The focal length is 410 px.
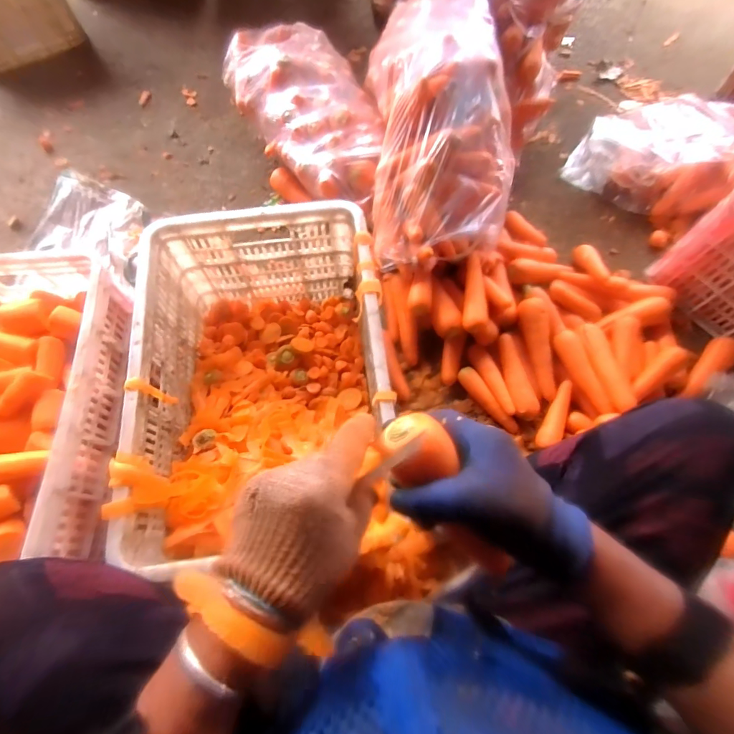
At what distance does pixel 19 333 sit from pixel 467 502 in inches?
28.61

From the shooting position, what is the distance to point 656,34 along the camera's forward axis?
1.245 meters

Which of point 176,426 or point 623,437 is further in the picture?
point 176,426

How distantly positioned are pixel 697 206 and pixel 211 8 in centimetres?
160.6

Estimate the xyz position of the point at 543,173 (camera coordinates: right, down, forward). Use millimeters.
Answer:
(457, -500, 1053)

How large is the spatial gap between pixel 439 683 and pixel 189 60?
162.2cm

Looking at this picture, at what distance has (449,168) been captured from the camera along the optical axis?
768mm

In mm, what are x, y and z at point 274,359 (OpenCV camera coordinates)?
(-182, -15, 799)

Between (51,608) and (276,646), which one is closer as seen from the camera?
(276,646)

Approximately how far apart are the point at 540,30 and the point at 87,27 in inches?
54.04

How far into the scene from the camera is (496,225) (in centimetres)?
78.9

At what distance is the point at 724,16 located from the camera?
4.177 feet

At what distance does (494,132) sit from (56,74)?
4.305ft

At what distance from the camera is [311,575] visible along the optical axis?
0.250 metres

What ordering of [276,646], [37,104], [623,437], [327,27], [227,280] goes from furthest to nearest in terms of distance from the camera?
[327,27], [37,104], [227,280], [623,437], [276,646]

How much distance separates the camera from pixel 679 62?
116.5 centimetres

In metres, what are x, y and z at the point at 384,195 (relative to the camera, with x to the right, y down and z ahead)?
(0.035, -0.339, 0.803)

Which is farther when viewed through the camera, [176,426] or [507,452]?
[176,426]

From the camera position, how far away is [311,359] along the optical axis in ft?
2.640

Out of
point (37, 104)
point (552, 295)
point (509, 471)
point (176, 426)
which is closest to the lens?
point (509, 471)

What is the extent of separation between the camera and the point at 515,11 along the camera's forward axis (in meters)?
0.922

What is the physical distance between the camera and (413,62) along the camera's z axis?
30.34 inches

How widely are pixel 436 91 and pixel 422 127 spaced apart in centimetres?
6.9
